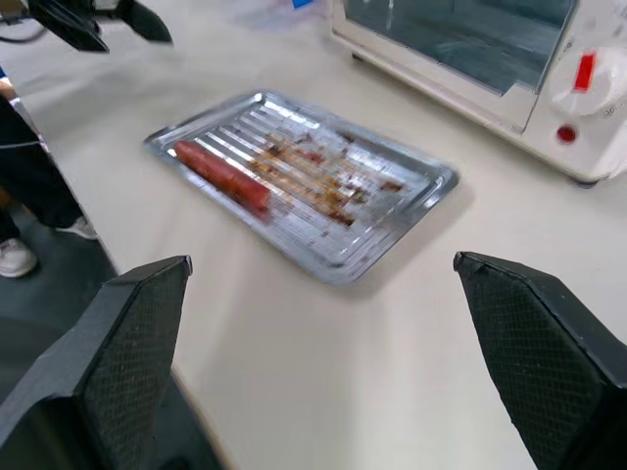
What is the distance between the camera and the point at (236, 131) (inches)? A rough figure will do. 14
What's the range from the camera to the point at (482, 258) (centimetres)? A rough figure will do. 9
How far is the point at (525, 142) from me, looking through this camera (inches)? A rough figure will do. 11
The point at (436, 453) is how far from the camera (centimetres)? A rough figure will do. 17
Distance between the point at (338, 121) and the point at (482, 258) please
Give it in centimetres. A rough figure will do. 29
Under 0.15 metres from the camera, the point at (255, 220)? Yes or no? no
